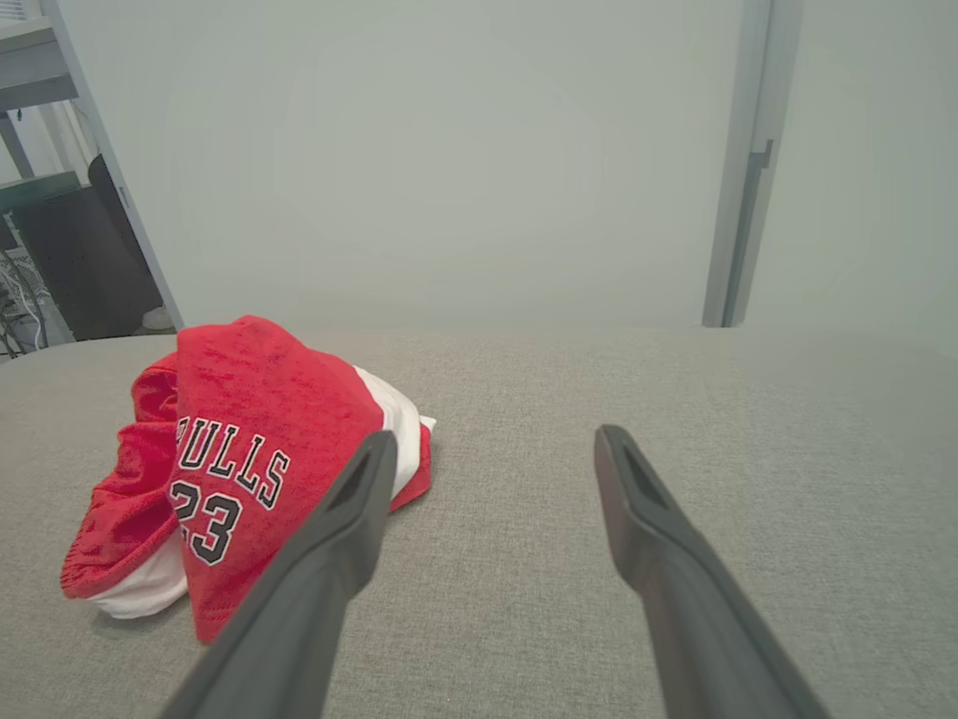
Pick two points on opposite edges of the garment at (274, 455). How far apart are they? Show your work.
Real size ~ 14.8 cm
Endpoints: (201, 639), (315, 352)
Size in the image = sqrt((315 - 201)**2 + (639 - 352)**2) = 309 px
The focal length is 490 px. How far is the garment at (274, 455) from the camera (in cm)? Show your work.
Depth = focal length * real size / size in the image = 490 * 14.8 / 309 = 23.5 cm
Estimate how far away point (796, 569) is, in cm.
23.6
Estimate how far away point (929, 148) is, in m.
0.606
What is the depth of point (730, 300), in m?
0.760
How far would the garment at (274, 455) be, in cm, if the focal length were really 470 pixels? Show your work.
Depth = focal length * real size / size in the image = 470 * 14.8 / 309 = 22.5 cm
